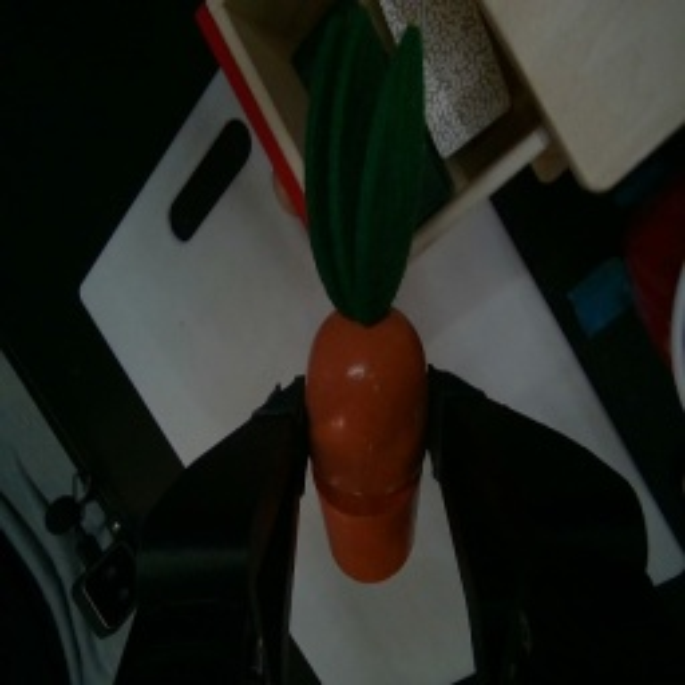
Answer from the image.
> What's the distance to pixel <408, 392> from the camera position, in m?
approx. 0.112 m
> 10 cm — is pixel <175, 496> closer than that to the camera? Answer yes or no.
yes
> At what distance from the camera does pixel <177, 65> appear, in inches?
approx. 10.8 in
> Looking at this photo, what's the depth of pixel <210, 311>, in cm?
approx. 29.9 cm
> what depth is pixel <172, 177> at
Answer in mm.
approx. 290 mm
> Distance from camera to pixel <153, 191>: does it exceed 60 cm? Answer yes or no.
no
